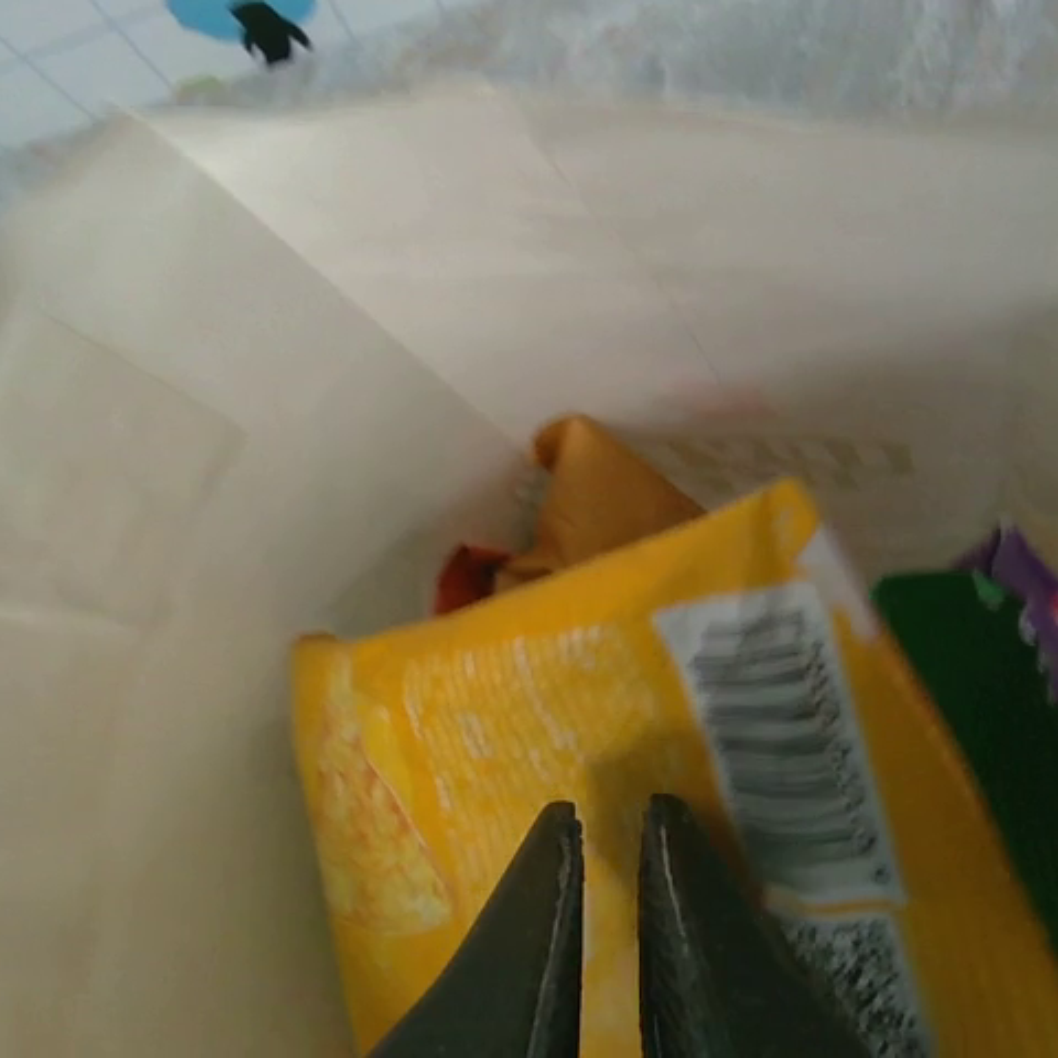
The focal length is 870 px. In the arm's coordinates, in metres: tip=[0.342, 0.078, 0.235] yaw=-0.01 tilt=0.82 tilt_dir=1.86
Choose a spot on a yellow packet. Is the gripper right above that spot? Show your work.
Yellow packet: at (543, 750)
Where the gripper would land: (806, 827)
Error right in the image ≈ -0.017 m
Error up in the image ≈ 0.013 m
Image right, in the arm's axes = (cos(yaw), sin(yaw)) = (cos(-0.01), sin(-0.01)) = (1.000, -0.010)
Image up, in the arm's axes = (-sin(yaw), cos(yaw)) = (0.010, 1.000)
Move = error right × image right + error up × image up = -0.017 × (1.000, -0.010) + 0.013 × (0.010, 1.000) = (-0.017, 0.013) m
Goal = tip + move = (0.342, 0.078) + (-0.017, 0.013) = (0.325, 0.091) m
Distance to move = √((-0.017)² + 0.013²) = 0.021 m
Lined up (within 0.02 m)? 0.021 ≥ 0.02, so no
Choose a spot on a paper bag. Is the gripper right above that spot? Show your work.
Paper bag: at (212, 552)
Where the gripper would land: (806, 827)
Error right in the image ≈ -0.080 m
Error up in the image ≈ 0.048 m
Image right, in the arm's axes = (cos(yaw), sin(yaw)) = (cos(-0.01), sin(-0.01)) = (1.000, -0.010)
Image up, in the arm's axes = (-sin(yaw), cos(yaw)) = (0.010, 1.000)
Move = error right × image right + error up × image up = -0.080 × (1.000, -0.010) + 0.048 × (0.010, 1.000) = (-0.080, 0.049) m
Goal = tip + move = (0.342, 0.078) + (-0.080, 0.049) = (0.262, 0.127) m
Distance to move = √((-0.080)² + 0.049²) = 0.094 m
Lined up (within 0.02 m)? 0.094 ≥ 0.02, so no
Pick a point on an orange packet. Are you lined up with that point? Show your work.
Orange packet: at (598, 497)
Where the gripper would land: (806, 827)
Error right in the image ≈ -0.028 m
Error up in the image ≈ 0.074 m
Image right, in the arm's axes = (cos(yaw), sin(yaw)) = (cos(-0.01), sin(-0.01)) = (1.000, -0.010)
Image up, in the arm's axes = (-sin(yaw), cos(yaw)) = (0.010, 1.000)
Move = error right × image right + error up × image up = -0.028 × (1.000, -0.010) + 0.074 × (0.010, 1.000) = (-0.027, 0.074) m
Goal = tip + move = (0.342, 0.078) + (-0.027, 0.074) = (0.315, 0.152) m
Distance to move = √((-0.027)² + 0.074²) = 0.079 m
Lined up (within 0.02 m)? 0.079 ≥ 0.02, so no
